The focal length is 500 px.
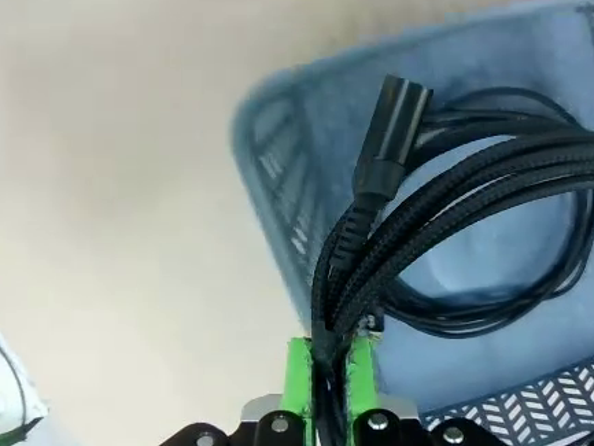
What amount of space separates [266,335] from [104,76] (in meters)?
0.21

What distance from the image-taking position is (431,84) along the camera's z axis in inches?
11.08

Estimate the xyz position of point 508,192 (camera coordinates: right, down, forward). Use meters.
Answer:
(0.056, -0.008, 0.123)

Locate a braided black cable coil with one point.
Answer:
(513,195)

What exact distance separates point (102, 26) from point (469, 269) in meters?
0.29

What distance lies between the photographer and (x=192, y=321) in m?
0.36

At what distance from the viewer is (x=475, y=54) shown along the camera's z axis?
27.3 cm

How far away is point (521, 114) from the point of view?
0.27 metres

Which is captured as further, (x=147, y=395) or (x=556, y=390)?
(x=147, y=395)

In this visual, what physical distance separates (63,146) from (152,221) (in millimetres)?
82

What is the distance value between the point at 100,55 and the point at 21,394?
50.1cm

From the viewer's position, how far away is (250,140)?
17.9 cm

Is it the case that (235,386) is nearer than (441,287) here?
No

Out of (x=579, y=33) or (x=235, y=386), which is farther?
(x=235, y=386)

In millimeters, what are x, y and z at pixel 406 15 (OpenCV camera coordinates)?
(63, -123, 271)

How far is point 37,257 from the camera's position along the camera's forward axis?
1.128 ft

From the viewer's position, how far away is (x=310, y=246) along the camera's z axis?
0.24m

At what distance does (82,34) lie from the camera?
28.2 cm
